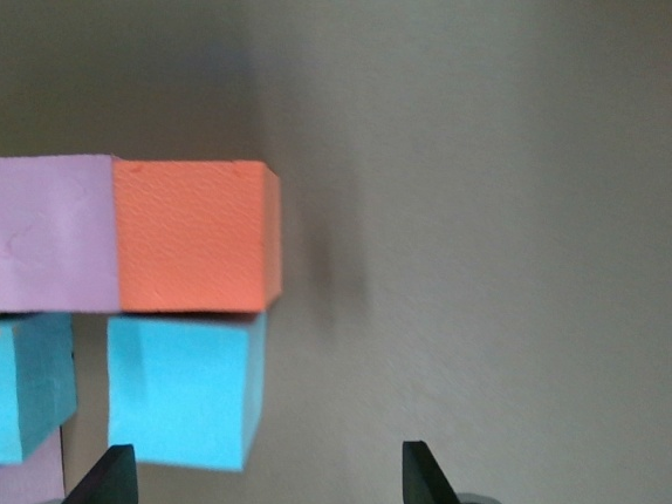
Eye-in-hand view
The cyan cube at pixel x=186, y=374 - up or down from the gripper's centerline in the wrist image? up
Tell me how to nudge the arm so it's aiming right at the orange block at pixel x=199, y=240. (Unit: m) left 0.028m, up 0.074m
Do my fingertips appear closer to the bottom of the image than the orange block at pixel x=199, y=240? yes
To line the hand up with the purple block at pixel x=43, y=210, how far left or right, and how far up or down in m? left 0.091m, up 0.086m
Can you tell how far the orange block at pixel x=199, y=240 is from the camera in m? 0.176m
